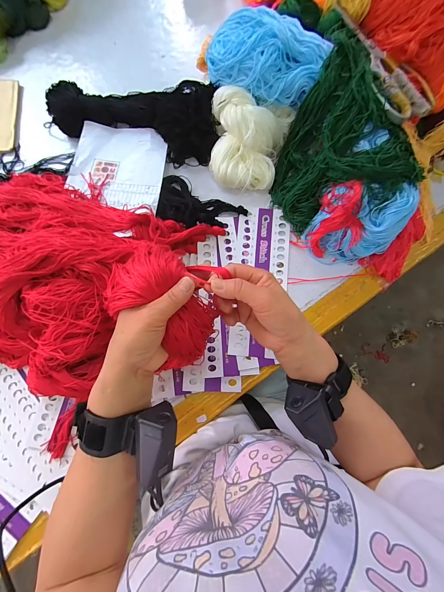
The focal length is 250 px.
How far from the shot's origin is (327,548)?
6.19 inches

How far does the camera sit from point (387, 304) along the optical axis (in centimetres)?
111.3

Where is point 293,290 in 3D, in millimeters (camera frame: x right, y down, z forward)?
(115, -9, 408)

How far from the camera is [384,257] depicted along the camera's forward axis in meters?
0.402

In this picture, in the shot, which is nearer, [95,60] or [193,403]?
[193,403]

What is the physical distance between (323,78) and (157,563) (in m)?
0.544

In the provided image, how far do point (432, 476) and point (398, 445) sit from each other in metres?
0.034

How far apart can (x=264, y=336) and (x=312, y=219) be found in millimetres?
239

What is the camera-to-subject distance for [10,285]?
0.322m

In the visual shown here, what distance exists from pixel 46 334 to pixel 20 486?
224mm

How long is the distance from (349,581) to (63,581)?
0.766 feet

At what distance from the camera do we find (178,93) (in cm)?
40.5

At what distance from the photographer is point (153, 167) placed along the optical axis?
42.1cm

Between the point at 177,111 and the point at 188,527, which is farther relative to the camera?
the point at 177,111

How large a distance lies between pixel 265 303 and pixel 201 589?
19.7cm

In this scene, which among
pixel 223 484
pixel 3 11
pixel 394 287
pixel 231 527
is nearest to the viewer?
pixel 231 527

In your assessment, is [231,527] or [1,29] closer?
[231,527]

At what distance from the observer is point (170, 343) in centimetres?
25.3

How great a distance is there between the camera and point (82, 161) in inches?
16.57

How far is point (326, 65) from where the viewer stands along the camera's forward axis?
345 millimetres

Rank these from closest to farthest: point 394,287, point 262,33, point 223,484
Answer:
point 223,484, point 262,33, point 394,287

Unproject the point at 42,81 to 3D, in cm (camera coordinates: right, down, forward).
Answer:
(-33.5, -40.0, 47.4)

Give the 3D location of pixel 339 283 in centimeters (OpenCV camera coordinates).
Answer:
(18.9, -1.9, 40.8)
